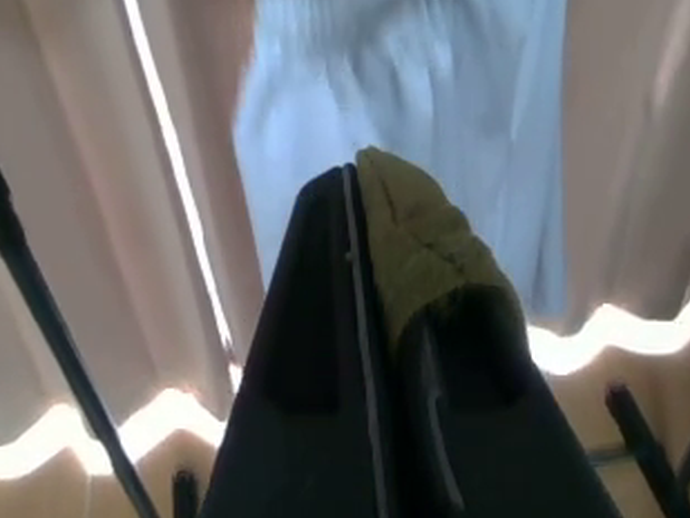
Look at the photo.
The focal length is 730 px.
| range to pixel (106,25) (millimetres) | 704 |
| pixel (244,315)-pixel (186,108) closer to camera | pixel (186,108) |
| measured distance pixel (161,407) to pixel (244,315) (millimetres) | 271 |
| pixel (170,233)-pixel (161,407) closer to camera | pixel (170,233) |
